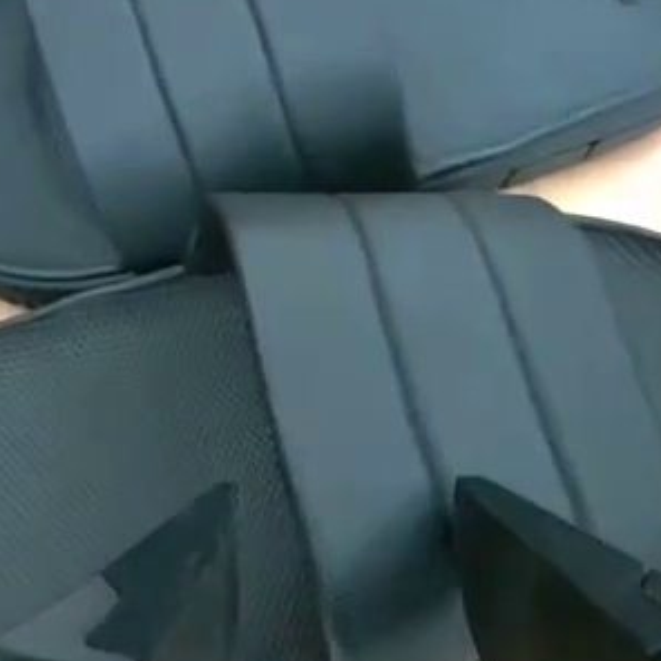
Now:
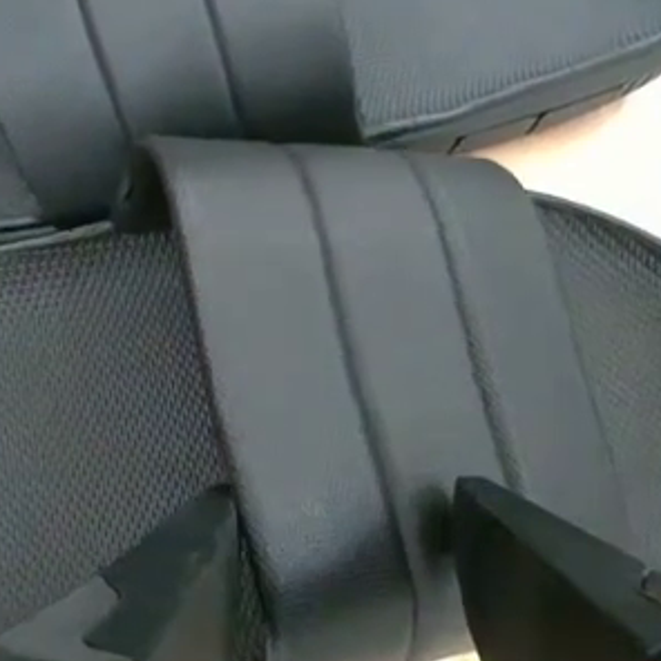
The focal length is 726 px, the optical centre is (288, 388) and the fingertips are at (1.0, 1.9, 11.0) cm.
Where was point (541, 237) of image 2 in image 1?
[593, 267]
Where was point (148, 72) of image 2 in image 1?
[218, 134]
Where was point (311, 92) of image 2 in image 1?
[368, 139]
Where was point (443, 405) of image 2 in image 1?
[503, 436]
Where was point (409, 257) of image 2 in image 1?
[459, 291]
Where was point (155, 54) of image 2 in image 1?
[224, 118]
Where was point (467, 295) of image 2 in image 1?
[522, 331]
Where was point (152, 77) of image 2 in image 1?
[222, 137]
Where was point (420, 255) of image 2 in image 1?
[470, 291]
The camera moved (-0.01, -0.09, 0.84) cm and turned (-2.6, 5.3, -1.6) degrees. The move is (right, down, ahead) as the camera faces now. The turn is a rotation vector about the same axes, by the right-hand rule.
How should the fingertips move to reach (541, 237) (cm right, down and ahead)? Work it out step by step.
In image 1: (593, 267)
Lens distortion: small, but the parallax is too slight for a reliable depth
Estimated depth ≈ 14.1 cm
Right of the camera = (x - centre x) · depth / focal length = (541 - 288) · 14.1 / 726 = 4.9 cm
Down from the camera = (y - centre y) · depth / focal length = (237 - 388) · 14.1 / 726 = -2.9 cm
Offset = (right, down, depth) - fingertips = (4.9, -2.9, 14.1) - (1.0, 1.9, 11.0) = (3.9, -4.8, 3.1) cm
Between the fingers? no
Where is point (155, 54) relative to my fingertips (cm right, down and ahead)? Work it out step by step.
In image 1: (224, 118)
Lens distortion: small, but the parallax is too slight for a reliable depth
Estimated depth ≈ 13.5 cm
Right of the camera = (x - centre x) · depth / focal length = (155 - 288) · 13.5 / 726 = -2.5 cm
Down from the camera = (y - centre y) · depth / focal length = (54 - 388) · 13.5 / 726 = -6.2 cm
Offset = (right, down, depth) - fingertips = (-2.5, -6.2, 13.5) - (1.0, 1.9, 11.0) = (-3.5, -8.1, 2.5) cm
Between the fingers? no
